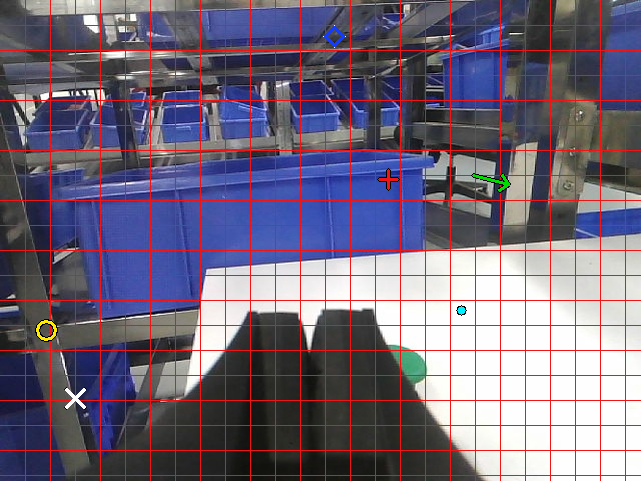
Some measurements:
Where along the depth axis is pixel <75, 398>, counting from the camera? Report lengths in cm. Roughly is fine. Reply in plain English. In camera coordinates, pixel <75, 398> has a depth of 67cm.
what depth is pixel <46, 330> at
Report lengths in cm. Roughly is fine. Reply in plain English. The range from the camera to pixel <46, 330> is 62cm.
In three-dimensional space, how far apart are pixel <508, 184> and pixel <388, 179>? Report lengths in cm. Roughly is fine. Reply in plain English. Pixel <508, 184> and pixel <388, 179> are 16cm apart.
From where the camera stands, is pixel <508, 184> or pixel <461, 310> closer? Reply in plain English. Between pixel <508, 184> and pixel <461, 310>, the one closer to the camera is pixel <461, 310>.
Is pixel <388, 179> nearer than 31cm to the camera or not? Nope.
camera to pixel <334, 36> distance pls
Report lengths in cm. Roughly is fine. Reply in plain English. The depth of pixel <334, 36> is 85cm.
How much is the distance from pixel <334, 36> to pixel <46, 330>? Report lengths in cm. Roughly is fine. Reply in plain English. The distance of pixel <334, 36> from pixel <46, 330> is about 63cm.
